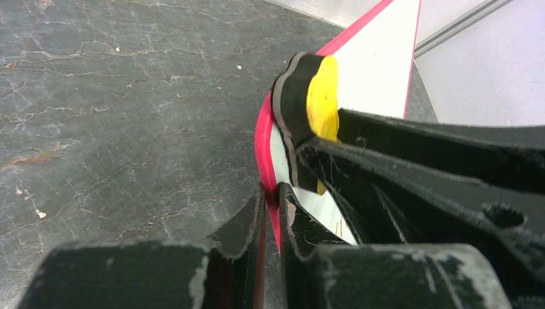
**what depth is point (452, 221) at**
3.5 inches

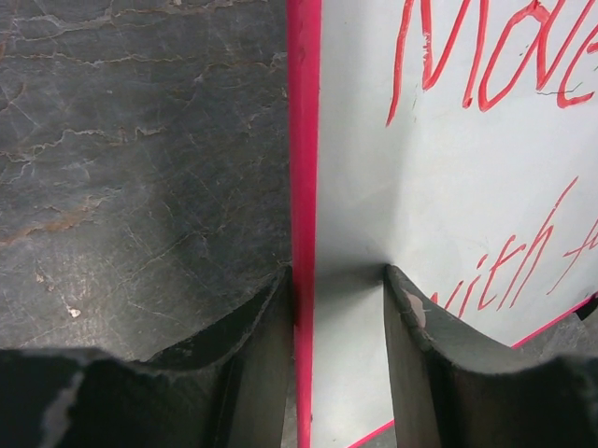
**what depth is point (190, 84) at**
9.8 inches

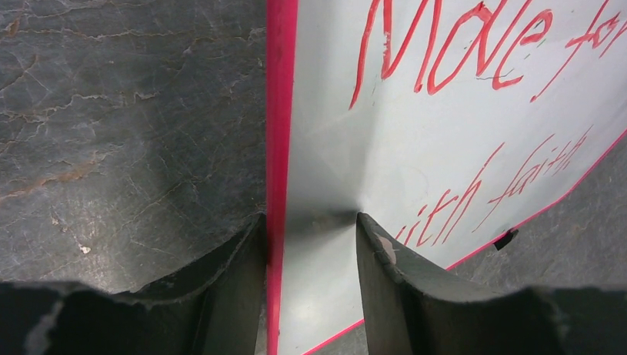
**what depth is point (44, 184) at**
8.0 inches

